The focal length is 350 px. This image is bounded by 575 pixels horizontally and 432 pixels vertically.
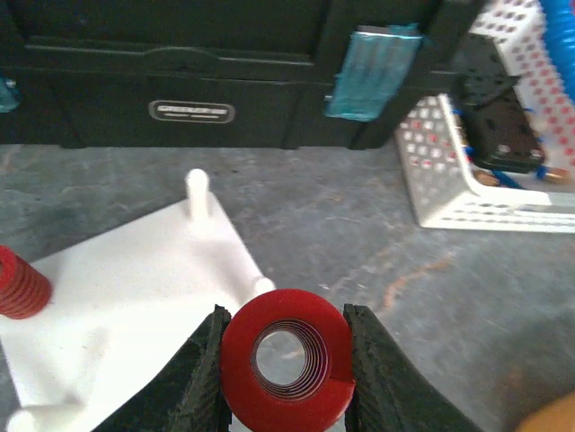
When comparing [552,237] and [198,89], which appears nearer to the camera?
[198,89]

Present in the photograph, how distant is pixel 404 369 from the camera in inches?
2.56

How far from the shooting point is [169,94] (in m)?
0.242

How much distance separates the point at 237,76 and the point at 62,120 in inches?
5.27

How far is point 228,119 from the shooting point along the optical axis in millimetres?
277

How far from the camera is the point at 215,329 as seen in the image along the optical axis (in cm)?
8.2

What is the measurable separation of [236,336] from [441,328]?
0.245 metres

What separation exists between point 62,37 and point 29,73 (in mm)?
32

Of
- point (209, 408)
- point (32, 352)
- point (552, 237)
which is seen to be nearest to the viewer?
point (209, 408)

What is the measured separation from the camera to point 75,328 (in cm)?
21.7

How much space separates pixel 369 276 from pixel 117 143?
0.235 metres

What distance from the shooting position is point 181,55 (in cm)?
21.2

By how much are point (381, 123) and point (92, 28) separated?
8.74 inches

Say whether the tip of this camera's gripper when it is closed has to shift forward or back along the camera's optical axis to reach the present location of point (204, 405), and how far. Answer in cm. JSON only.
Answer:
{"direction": "back", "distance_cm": 2.6}

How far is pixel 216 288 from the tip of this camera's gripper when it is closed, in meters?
0.161

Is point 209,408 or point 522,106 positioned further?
point 522,106

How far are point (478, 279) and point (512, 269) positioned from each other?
4.0 centimetres

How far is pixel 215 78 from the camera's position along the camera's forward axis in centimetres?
22.8

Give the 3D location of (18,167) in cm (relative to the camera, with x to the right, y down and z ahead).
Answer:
(-21.7, -4.1, 27.4)

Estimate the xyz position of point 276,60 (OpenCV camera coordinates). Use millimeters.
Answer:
(-11, -102, 225)

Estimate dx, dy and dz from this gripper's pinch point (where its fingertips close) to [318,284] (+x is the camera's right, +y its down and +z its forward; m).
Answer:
(0.020, 0.018, 0.182)

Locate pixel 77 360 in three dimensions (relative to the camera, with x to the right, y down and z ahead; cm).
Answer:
(-13.0, 8.5, 20.9)

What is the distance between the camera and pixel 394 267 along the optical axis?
29.6 cm

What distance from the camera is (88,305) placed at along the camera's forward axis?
0.738ft

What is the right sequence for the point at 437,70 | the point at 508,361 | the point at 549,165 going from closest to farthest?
the point at 437,70, the point at 508,361, the point at 549,165

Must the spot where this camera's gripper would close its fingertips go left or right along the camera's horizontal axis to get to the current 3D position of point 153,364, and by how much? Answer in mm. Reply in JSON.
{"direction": "left", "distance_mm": 88}

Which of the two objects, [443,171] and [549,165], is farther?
[549,165]
